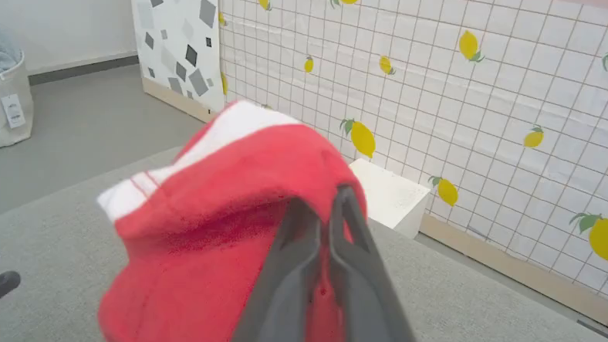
> What's farther from the viewpoint: point (276, 55) or point (458, 138)?
a: point (276, 55)
b: point (458, 138)
a
> What's farther from the viewpoint: point (537, 194) or point (89, 12)?
a: point (89, 12)
b: point (537, 194)
a
> What's farther from the viewpoint: point (124, 38) or point (143, 134)?
a: point (143, 134)
b: point (124, 38)
b
> If I'm looking through this camera, how far away is point (228, 15)?
a: 2.269 metres
b: 1.184 metres
b
